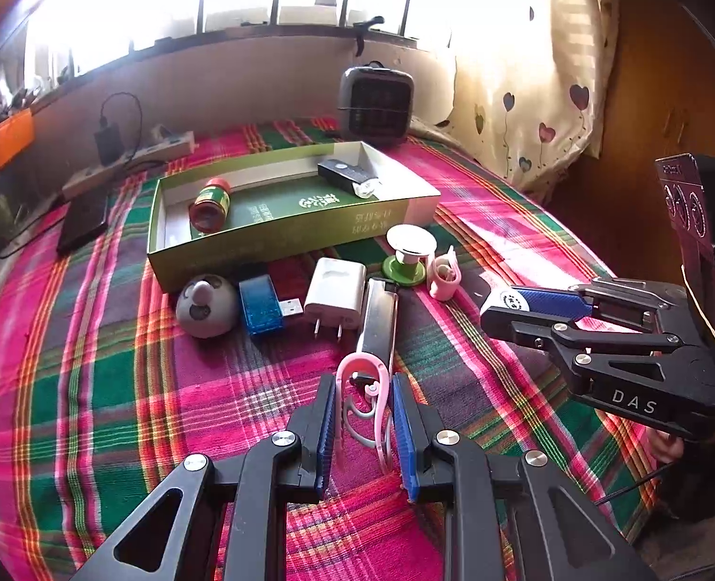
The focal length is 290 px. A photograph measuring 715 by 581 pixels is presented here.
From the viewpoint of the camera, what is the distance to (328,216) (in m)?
0.204

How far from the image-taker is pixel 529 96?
45.4 centimetres

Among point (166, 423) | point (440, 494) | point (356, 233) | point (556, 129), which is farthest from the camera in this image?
point (556, 129)

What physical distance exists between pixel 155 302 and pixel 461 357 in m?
0.209

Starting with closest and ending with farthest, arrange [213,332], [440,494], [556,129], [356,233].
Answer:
[440,494], [213,332], [356,233], [556,129]

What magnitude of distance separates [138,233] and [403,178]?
0.272 metres

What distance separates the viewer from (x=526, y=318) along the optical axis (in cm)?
13.2

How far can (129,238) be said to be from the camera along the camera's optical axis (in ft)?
0.708

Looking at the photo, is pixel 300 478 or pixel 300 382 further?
pixel 300 382

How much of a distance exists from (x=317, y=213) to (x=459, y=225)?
154 millimetres

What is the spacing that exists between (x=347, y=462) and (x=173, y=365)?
0.111m

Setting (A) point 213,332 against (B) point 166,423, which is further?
(A) point 213,332

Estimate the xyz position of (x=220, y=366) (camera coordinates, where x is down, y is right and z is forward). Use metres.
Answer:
(0.042, -0.076, 0.147)

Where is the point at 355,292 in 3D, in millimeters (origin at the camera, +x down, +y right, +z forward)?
(1, -1, 170)

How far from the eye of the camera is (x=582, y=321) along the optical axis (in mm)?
201

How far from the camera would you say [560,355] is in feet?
0.334

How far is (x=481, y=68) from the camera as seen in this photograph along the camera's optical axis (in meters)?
0.466

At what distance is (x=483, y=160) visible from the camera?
0.582m

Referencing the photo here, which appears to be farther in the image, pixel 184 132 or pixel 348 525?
pixel 184 132

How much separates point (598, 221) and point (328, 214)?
90.5 cm

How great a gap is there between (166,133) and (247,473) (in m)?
0.567

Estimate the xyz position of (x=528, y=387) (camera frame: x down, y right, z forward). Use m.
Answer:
(0.061, 0.109, 0.156)

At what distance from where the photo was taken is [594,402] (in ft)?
0.266
